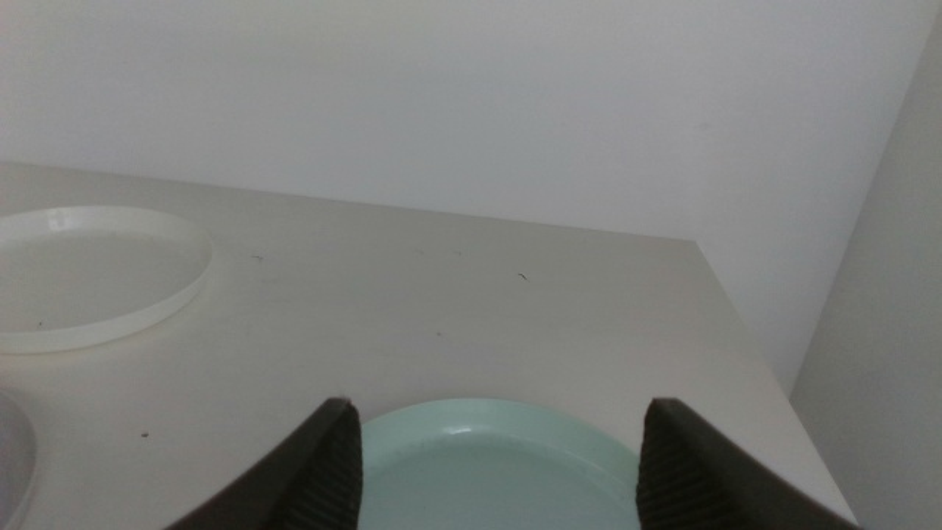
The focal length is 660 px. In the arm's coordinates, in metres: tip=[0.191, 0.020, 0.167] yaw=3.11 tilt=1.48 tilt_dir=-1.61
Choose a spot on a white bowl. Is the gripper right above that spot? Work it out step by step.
White bowl: pixel (89, 280)
Spot straight below the gripper: below the image
Error right in the image ≈ -0.262 m
Error up in the image ≈ 0.325 m
Image right, in the arm's axes = (cos(yaw), sin(yaw)) = (cos(3.11), sin(3.11)) = (-1.000, 0.032)
Image up, in the arm's axes = (-sin(yaw), cos(yaw)) = (-0.032, -1.000)
Move = error right * image right + error up * image up = -0.262 * (-1.000, 0.032) + 0.325 * (-0.032, -1.000) = (0.252, -0.333) m
Goal = tip + move = (0.191, 0.020) + (0.252, -0.333) = (0.443, -0.313) m
Length of the move = sqrt(0.252^2 + (-0.333)^2) = 0.418 m
Lined up (within 0.02 m)? 0.418 >= 0.02, so no
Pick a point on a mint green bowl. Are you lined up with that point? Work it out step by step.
Mint green bowl: pixel (486, 471)
Spot straight below the gripper: below the image
Error right in the image ≈ 0.016 m
Error up in the image ≈ 0.169 m
Image right, in the arm's axes = (cos(yaw), sin(yaw)) = (cos(3.11), sin(3.11)) = (-1.000, 0.032)
Image up, in the arm's axes = (-sin(yaw), cos(yaw)) = (-0.032, -1.000)
Move = error right * image right + error up * image up = 0.016 * (-1.000, 0.032) + 0.169 * (-0.032, -1.000) = (-0.021, -0.168) m
Goal = tip + move = (0.191, 0.020) + (-0.021, -0.168) = (0.170, -0.148) m
Length of the move = sqrt((-0.021)^2 + (-0.168)^2) = 0.169 m
Lined up (within 0.02 m)? 0.169 >= 0.02, so no
